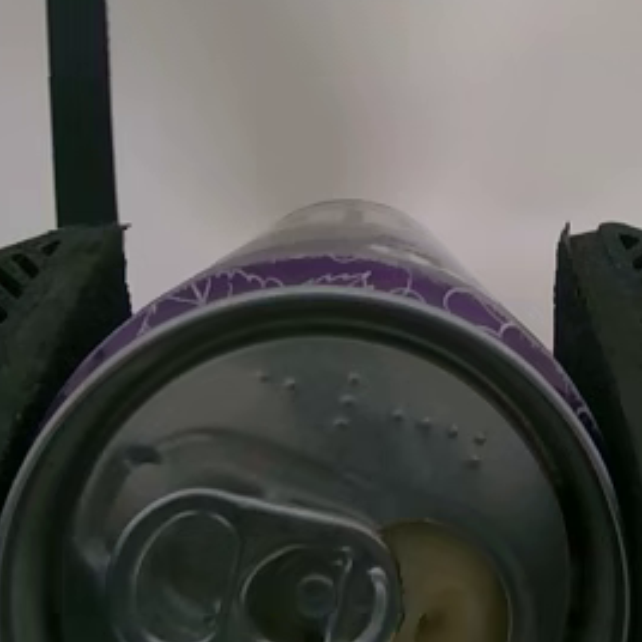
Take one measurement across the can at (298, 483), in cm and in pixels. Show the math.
True size ≈ 5.0 cm
Edge pixels: (15, 483), (609, 483)
Size in pixels = 609 − 15 = 594 px
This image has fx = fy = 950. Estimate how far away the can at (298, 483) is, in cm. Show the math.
Distance = focal length × true size / size in pixels = 950 × 5.0 / 594 = 8.0 cm
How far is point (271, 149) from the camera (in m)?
0.29
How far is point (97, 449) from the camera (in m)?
0.08
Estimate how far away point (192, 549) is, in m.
0.07
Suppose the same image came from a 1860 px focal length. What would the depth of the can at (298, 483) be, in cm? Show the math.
Distance = focal length × true size / size in pixels = 1860 × 5.0 / 594 = 15.7 cm
